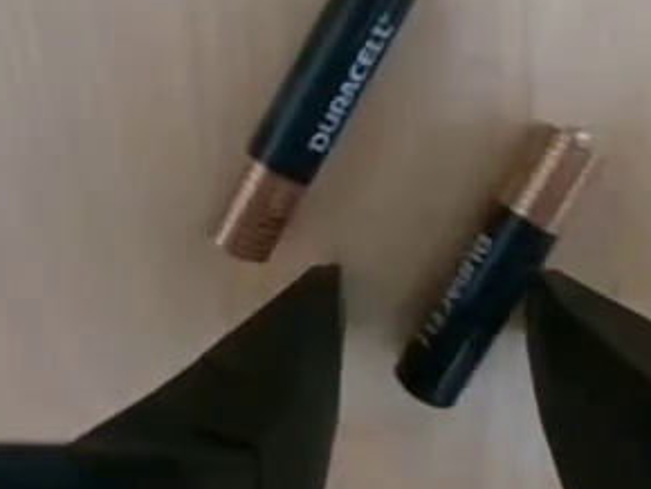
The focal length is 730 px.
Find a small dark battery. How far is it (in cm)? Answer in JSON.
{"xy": [512, 243], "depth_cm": 9.8}
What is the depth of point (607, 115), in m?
0.100
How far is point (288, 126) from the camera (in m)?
0.095
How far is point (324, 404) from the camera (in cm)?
8.6
